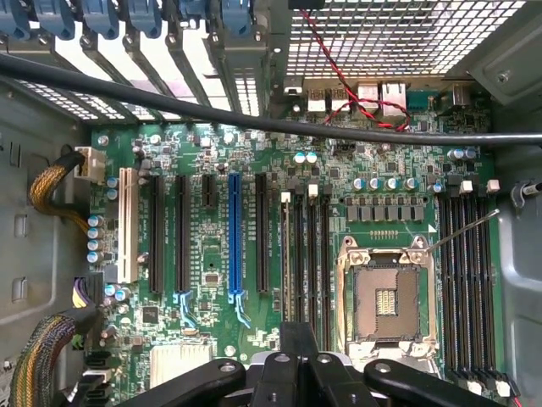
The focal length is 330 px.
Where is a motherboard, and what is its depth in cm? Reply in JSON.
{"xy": [230, 232], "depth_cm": 25.2}
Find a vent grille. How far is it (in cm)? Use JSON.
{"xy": [392, 37], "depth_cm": 18.5}
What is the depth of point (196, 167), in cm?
26.5
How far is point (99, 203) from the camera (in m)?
0.261
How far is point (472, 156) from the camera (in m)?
0.258
